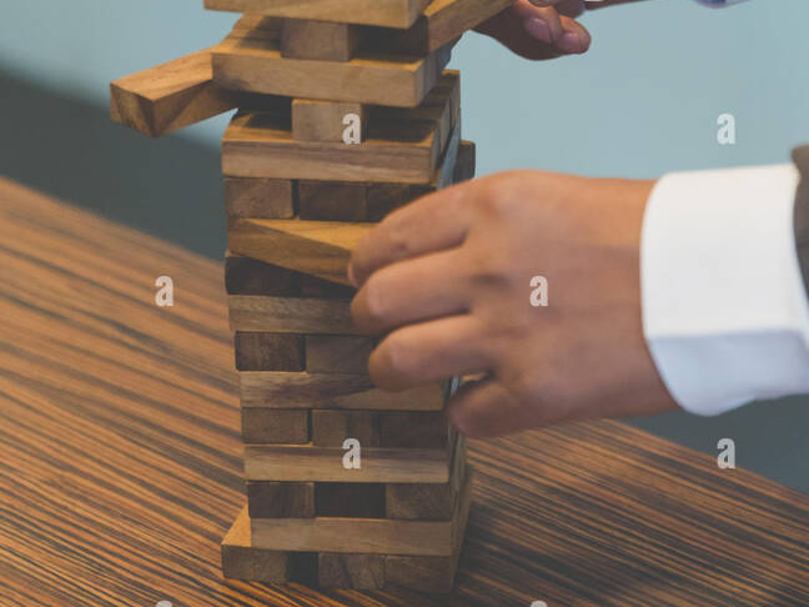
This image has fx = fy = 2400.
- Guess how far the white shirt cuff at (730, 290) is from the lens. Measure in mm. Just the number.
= 807
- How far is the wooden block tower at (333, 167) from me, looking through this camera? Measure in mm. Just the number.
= 911
